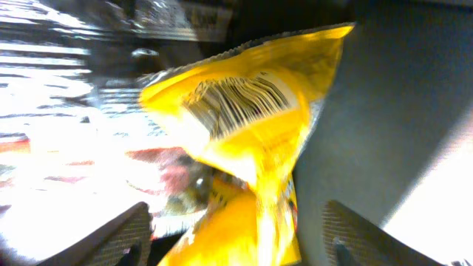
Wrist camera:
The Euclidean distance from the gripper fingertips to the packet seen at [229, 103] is 4.6 centimeters.
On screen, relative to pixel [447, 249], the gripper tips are higher.
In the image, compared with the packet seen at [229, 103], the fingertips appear lower.
